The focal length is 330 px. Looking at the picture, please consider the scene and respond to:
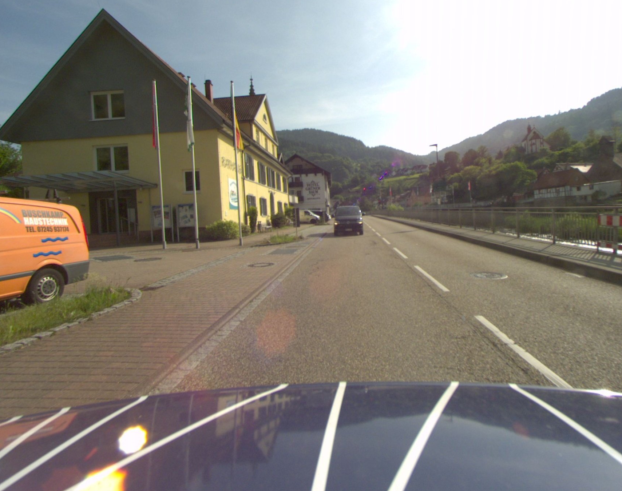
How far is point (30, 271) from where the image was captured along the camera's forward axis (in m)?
5.93

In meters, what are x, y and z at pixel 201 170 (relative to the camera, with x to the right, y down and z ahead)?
(-6.46, -4.52, 20.28)

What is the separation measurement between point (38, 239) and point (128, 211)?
50.7 ft

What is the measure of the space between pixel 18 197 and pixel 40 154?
18.6ft

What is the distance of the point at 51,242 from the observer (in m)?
6.38

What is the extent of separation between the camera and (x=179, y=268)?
11146 mm

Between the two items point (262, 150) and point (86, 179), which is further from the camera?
point (262, 150)

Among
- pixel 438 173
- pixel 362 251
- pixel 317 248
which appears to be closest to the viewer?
pixel 362 251

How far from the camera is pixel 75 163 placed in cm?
2122

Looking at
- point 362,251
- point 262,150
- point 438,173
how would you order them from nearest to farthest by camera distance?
1. point 362,251
2. point 438,173
3. point 262,150

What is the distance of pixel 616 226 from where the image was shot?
7548 millimetres

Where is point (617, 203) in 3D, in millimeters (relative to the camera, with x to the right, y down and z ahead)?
(60856, -8118, 59414)

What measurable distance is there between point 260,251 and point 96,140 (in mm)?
14041

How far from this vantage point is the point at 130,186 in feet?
68.0

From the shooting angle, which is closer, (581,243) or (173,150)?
(581,243)

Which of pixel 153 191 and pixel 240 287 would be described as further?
pixel 153 191

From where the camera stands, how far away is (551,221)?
10.3m

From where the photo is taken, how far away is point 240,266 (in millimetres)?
10895

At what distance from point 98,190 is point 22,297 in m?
17.1

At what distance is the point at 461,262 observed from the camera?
31.6ft

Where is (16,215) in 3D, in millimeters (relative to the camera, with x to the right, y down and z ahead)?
(-4719, -513, 5865)

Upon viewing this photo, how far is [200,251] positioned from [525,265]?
13010 mm

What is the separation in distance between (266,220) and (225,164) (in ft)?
33.0
